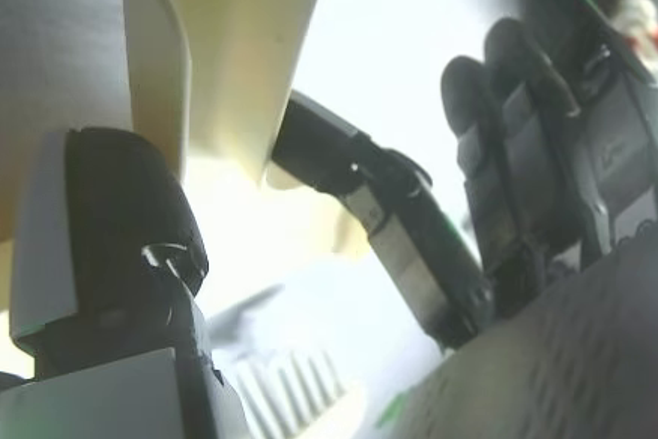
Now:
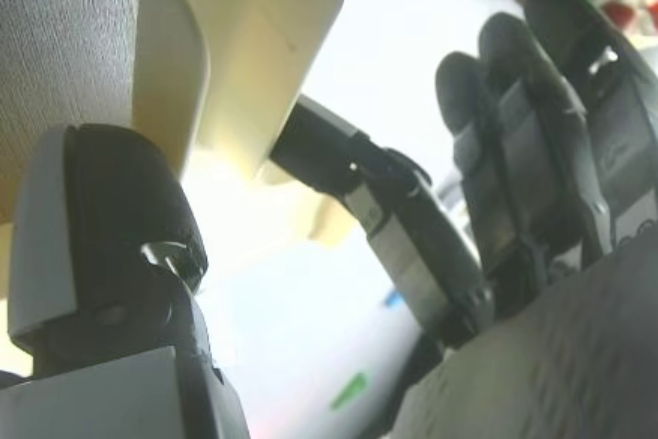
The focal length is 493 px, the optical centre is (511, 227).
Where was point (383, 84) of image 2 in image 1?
[420, 119]
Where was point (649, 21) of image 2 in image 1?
[652, 48]
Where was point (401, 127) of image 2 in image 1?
[435, 155]
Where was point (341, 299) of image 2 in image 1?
[384, 319]
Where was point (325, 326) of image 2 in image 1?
[369, 345]
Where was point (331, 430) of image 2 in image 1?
out of view
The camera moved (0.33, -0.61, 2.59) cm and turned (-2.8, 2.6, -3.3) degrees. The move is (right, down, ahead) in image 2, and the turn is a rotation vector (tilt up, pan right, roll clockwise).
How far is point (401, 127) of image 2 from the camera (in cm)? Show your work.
In image 1: (435, 155)
Lens distortion: small
Without the rotation = (435, 155) rotated by (2.8, -2.6, 3.3) degrees = (416, 125)
Parallax in x = 416 − 401 = 15 px
Pixels from centre = 416 − 511 = -95 px
Depth = (focal length × move right − pixels from centre × move ahead) ÷ parallax = (493 × 0.33 − (-95) × 2.59) ÷ 15 = (162.69 − (-246.05)) ÷ 15 = 408.74 ÷ 15 = 27.2 cm
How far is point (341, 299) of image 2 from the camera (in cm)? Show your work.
In image 1: (384, 319)
Lens distortion: small
Without the rotation = (384, 319) rotated by (2.8, -2.6, 3.3) degrees = (356, 287)
Parallax in x = 356 − 341 = 15 px
Pixels from centre = 356 − 511 = -155 px
Depth = (focal length × move right − pixels from centre × move ahead) ÷ parallax = (493 × 0.33 − (-155) × 2.59) ÷ 15 = (162.69 − (-401.45)) ÷ 15 = 564.14 ÷ 15 = 37.6 cm
